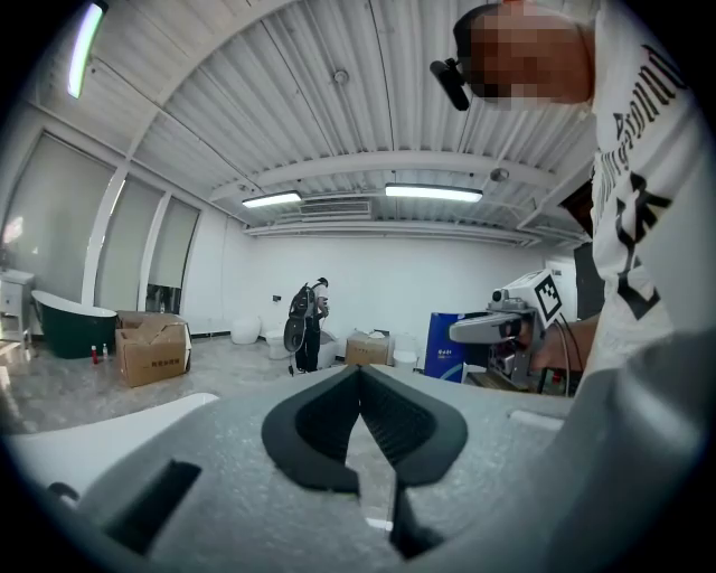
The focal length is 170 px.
(1) Please verify whether the lens is less than 0.49 meters from the surface at 462,351. (yes/no)
Solution: Yes
(2) What is the Euclidean distance between the surface at 462,351 and the surface at 403,186? Report lengths in m.
Solution: 2.12
(3) Based on this photo, what's the distance between the surface at 256,283 and the surface at 335,170? Report lengths in m.
Solution: 3.29
(4) Range to the surface at 406,346? Report lengths in m.
Solution: 2.80
(5) How far are the surface at 516,270 and the surface at 477,203 from each other? Report lengths in m.
Solution: 1.73
(6) What's the distance from my viewpoint to the surface at 403,186? Report lengths in m.
Solution: 1.84
